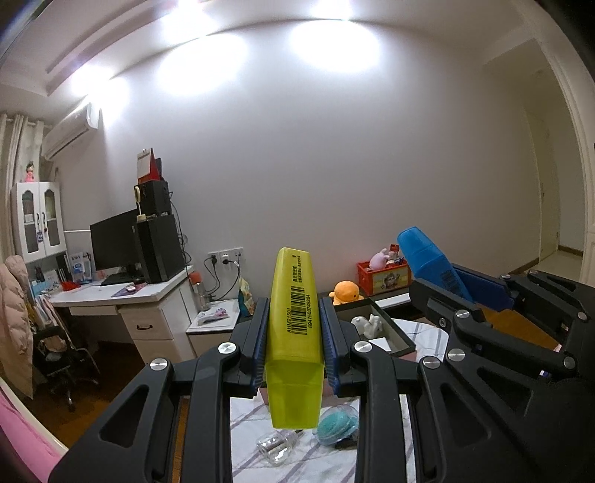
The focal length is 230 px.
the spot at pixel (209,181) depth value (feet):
4.5
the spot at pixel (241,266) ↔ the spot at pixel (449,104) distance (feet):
7.0
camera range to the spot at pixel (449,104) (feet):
4.4
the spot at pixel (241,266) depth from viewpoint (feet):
4.8
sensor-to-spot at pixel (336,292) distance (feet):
4.2
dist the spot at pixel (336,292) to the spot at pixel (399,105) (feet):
4.7
